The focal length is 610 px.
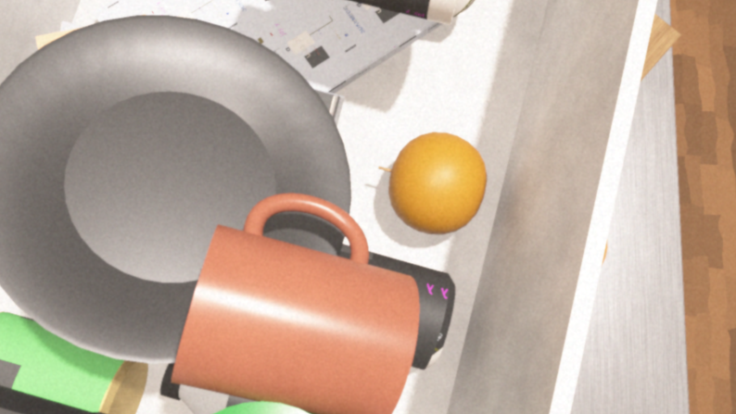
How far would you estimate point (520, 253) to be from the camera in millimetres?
383

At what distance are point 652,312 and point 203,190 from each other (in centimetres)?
36.2

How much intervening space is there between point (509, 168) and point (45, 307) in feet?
1.13

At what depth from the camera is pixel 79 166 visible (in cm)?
33.5

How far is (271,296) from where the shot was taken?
0.850 feet

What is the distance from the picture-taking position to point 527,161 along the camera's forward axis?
1.421 ft

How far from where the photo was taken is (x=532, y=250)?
35.7cm

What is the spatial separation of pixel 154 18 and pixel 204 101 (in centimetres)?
5.6

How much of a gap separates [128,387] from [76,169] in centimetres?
16.9

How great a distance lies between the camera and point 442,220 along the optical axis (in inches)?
17.00

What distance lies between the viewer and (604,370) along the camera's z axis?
1.576 ft

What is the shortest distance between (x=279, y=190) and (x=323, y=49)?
0.583 feet

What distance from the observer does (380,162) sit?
19.67 inches

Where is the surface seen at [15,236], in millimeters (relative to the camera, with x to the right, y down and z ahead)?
(-178, 15, 305)

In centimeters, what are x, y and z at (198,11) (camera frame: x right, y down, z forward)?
(-14.0, -16.1, 50.1)

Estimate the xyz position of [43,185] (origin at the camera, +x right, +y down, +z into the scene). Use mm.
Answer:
(-173, -11, 322)

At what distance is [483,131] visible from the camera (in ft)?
1.66
